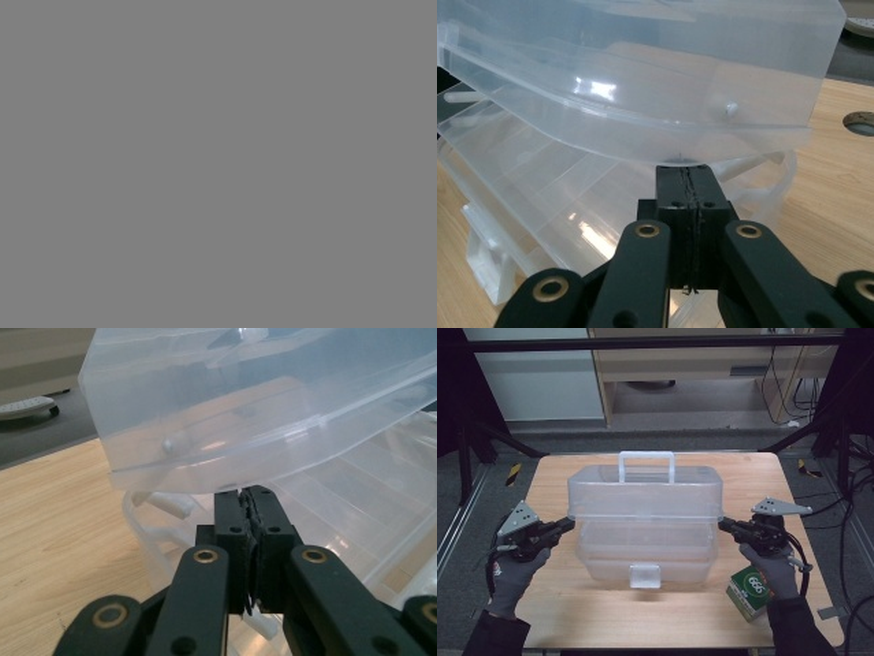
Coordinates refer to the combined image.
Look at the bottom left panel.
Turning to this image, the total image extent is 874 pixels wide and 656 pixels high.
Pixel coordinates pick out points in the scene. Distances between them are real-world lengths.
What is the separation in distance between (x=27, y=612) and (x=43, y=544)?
0.261 feet

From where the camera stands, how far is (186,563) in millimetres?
70

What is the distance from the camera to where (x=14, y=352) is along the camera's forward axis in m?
1.103

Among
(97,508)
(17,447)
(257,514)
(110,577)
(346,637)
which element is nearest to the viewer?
(346,637)

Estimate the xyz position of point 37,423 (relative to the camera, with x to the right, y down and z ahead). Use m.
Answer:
(-1.051, -0.400, 1.681)

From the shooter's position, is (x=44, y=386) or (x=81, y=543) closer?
(x=81, y=543)

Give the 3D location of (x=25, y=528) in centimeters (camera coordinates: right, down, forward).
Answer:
(-22.3, 4.2, 33.4)

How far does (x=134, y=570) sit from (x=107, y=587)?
0.097ft

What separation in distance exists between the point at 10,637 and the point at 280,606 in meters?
0.267

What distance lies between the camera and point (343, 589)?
0.061 m

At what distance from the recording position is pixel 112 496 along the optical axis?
1.241 feet

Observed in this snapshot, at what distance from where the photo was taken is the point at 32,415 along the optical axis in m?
1.645

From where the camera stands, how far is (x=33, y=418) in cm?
171.5

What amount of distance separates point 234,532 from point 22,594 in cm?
28.1

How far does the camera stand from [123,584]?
0.939 feet

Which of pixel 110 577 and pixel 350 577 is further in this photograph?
pixel 110 577

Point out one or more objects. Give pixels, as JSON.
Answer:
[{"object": "lid", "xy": [276, 403]}]

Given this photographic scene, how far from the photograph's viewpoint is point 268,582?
0.083 metres
